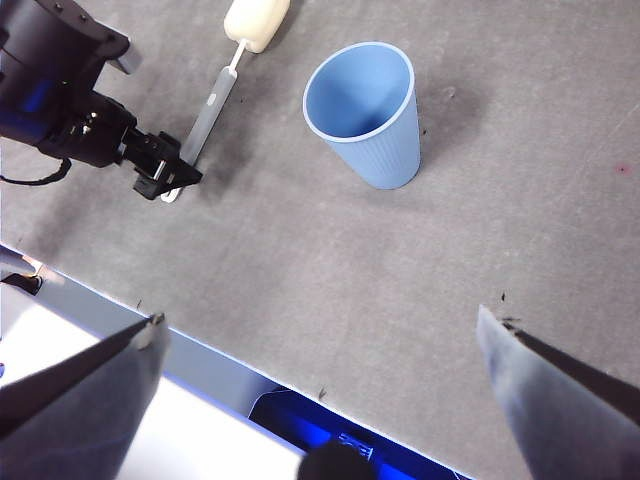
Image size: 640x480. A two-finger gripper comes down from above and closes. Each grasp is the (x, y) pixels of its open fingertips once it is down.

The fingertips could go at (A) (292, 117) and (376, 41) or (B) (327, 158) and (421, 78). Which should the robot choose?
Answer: B

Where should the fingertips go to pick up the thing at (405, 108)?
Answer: [[315, 140], [422, 82]]

